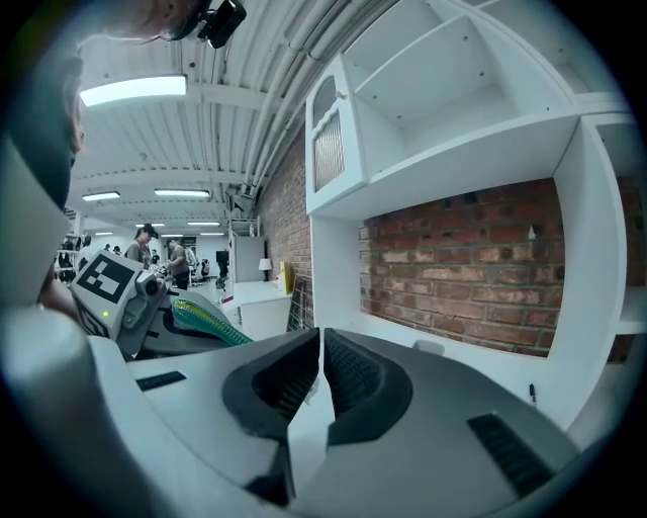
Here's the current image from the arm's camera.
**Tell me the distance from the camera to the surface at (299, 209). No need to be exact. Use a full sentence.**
In this image, the depth of the surface at (299, 209) is roughly 140 centimeters.

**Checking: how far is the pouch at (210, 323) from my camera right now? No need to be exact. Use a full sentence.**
The pouch at (210, 323) sits 13 centimeters from the camera.

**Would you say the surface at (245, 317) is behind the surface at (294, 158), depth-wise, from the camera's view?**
No

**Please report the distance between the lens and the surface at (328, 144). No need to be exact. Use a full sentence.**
Along the camera's viewing axis, the surface at (328, 144) is 44 centimeters out.

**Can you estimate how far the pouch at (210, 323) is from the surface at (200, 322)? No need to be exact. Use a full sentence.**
The straight-line distance between the surface at (200, 322) and the pouch at (210, 323) is 1 centimeter.

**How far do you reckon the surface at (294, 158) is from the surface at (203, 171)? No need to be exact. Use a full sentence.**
A string stretched from the surface at (294, 158) to the surface at (203, 171) would measure 198 centimeters.

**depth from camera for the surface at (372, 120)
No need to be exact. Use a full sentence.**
The distance from the camera to the surface at (372, 120) is 36 centimeters.

